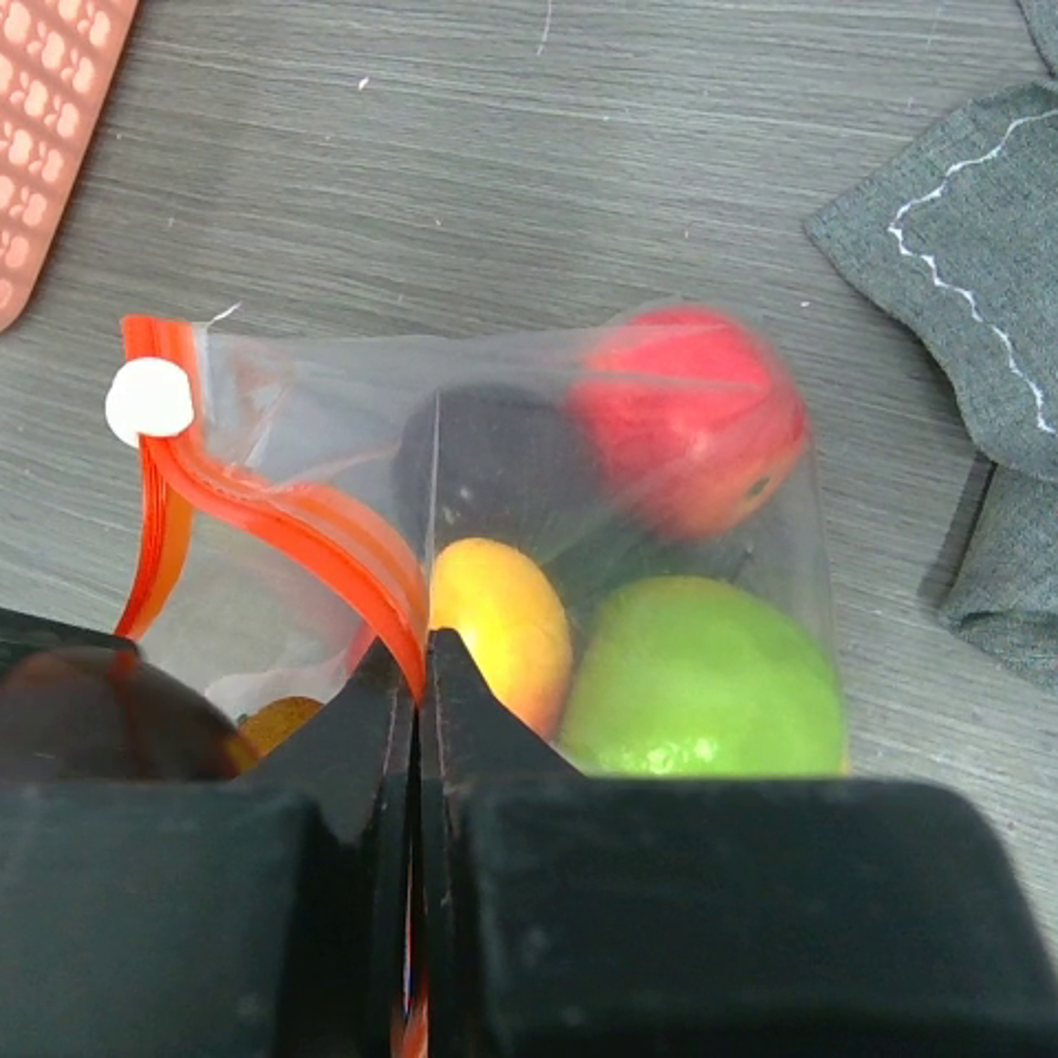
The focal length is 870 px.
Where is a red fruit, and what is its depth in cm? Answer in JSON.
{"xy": [699, 430], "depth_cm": 33.1}
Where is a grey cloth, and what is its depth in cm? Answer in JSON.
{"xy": [999, 236], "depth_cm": 30.3}
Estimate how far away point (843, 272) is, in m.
0.321
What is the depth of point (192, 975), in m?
0.030
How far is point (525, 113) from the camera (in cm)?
36.4
